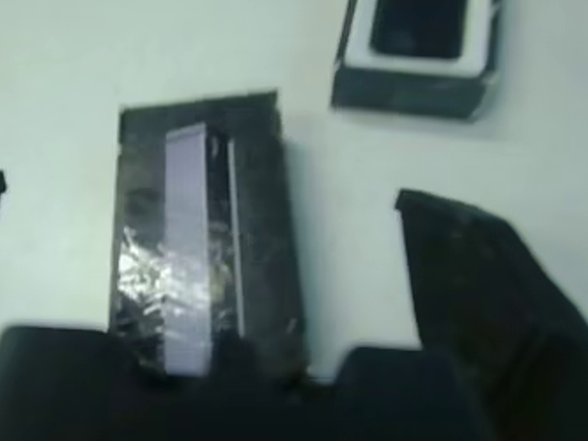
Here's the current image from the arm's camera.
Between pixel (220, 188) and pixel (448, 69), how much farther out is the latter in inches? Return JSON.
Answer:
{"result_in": 1.5}
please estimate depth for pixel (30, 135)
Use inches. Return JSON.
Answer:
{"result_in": 8.6}
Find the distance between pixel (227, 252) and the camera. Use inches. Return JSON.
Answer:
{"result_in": 5.9}
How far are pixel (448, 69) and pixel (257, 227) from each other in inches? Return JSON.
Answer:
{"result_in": 3.7}
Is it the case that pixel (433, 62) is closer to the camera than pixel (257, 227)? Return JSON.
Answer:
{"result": false}
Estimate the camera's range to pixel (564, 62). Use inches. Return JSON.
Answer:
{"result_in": 9.0}
